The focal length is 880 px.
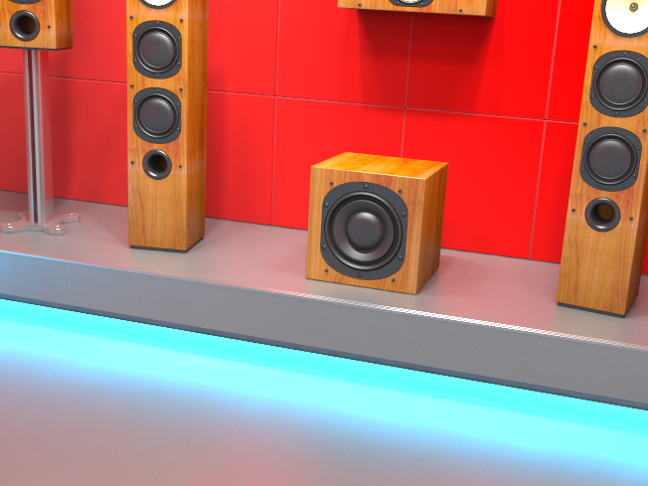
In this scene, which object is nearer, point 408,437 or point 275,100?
point 408,437

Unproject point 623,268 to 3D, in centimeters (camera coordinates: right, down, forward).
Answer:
(87, 7, 253)

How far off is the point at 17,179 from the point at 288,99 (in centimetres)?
130

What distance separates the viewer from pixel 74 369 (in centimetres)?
263

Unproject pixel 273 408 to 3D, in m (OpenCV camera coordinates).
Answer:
(-0.14, 0.46, 2.43)

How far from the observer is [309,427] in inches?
91.6

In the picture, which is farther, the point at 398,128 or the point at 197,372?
the point at 398,128

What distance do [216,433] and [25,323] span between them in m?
1.04

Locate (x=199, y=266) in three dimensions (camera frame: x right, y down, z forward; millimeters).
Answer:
(-403, 78, 2854)

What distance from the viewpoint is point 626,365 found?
2340 mm

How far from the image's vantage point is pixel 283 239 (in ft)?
10.7

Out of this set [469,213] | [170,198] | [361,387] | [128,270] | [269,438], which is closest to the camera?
[269,438]

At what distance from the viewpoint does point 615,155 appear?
8.12 ft

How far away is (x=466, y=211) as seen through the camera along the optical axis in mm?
3194

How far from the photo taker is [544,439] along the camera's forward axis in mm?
2325

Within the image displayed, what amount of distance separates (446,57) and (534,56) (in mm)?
301

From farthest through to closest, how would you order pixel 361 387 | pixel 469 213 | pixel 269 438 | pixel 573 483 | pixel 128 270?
pixel 469 213 > pixel 128 270 > pixel 361 387 > pixel 269 438 > pixel 573 483

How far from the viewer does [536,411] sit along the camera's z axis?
2.49 meters

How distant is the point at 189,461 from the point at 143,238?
108 cm

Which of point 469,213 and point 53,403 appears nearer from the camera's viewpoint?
point 53,403

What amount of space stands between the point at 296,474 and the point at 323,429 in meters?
0.25

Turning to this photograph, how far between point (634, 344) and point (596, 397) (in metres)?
0.31

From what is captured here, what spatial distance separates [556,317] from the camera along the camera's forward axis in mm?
2538
